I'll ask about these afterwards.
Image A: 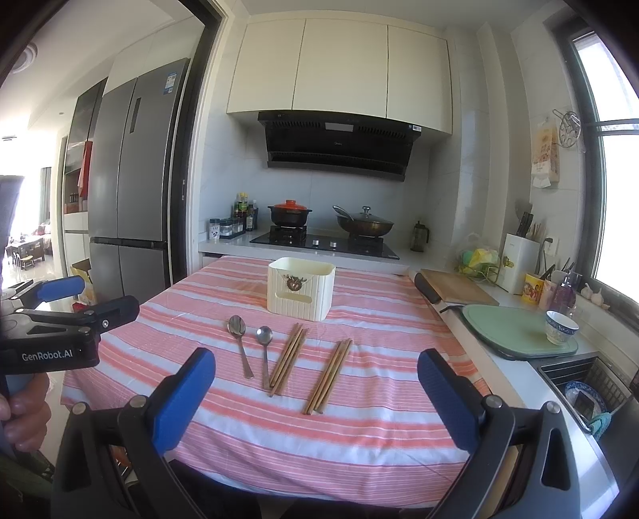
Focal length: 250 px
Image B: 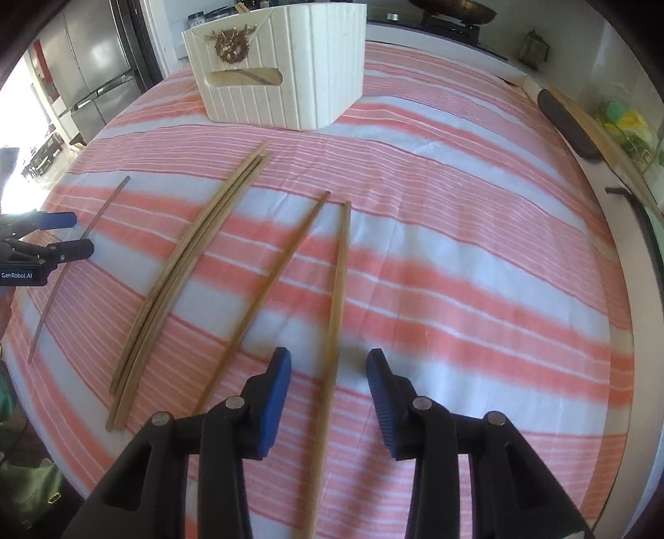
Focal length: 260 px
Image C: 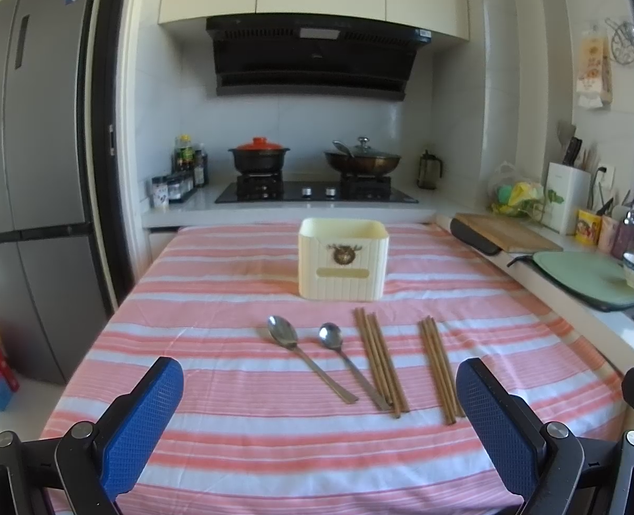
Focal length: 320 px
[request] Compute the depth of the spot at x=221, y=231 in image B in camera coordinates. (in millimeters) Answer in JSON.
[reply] {"value_mm": 159}
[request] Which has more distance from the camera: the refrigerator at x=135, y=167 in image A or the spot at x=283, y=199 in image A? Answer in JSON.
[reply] {"value": "spot at x=283, y=199 in image A"}
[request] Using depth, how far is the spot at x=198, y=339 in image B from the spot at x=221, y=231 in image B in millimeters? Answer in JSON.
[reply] {"value_mm": 74}
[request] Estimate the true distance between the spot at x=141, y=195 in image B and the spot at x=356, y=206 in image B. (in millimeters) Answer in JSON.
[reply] {"value_mm": 198}
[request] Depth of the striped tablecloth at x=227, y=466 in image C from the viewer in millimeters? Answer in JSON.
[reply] {"value_mm": 271}
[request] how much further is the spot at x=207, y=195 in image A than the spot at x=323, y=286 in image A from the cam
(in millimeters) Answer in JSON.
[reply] {"value_mm": 544}
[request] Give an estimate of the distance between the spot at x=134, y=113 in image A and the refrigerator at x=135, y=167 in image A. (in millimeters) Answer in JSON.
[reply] {"value_mm": 358}
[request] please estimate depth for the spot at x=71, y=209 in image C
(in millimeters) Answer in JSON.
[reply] {"value_mm": 870}
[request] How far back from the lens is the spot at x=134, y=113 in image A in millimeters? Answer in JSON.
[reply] {"value_mm": 886}
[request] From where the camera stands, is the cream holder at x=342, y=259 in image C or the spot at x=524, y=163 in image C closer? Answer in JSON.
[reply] {"value": "cream holder at x=342, y=259 in image C"}
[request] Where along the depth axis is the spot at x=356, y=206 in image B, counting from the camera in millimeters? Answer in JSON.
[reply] {"value_mm": 164}
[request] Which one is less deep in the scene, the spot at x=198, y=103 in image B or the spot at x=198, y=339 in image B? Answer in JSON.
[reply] {"value": "spot at x=198, y=339 in image B"}
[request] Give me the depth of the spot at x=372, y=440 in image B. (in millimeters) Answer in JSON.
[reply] {"value_mm": 107}
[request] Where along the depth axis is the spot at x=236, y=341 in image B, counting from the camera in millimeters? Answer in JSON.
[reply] {"value_mm": 128}
